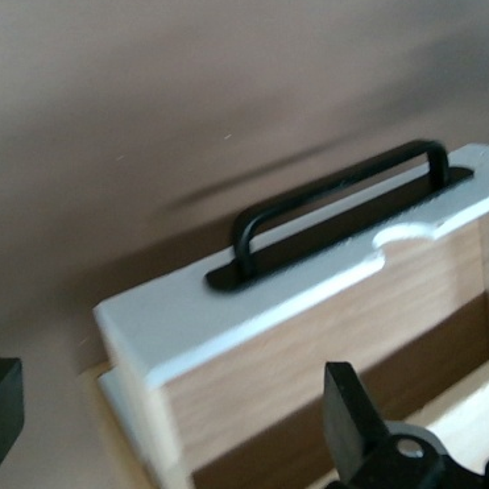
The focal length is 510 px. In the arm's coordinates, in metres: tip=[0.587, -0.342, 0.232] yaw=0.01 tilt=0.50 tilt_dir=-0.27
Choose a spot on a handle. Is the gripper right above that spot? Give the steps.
Handle: pixel (343, 212)
Where the gripper would land: (40, 201)
Error right in the image ≈ 0.163 m
Error up in the image ≈ 0.001 m
Image right, in the arm's axes = (cos(yaw), sin(yaw)) = (cos(0.01), sin(0.01)) = (1.000, 0.010)
Image up, in the arm's axes = (-sin(yaw), cos(yaw)) = (-0.010, 1.000)
Move = error right × image right + error up × image up = 0.163 × (1.000, 0.010) + 0.001 × (-0.010, 1.000) = (0.163, 0.003) m
Goal = tip + move = (0.587, -0.342) + (0.163, 0.003) = (0.750, -0.339) m
Length of the move = √(0.163² + 0.003²) = 0.163 m
Lined up (within 0.02 m)? 0.163 ≥ 0.02, so no
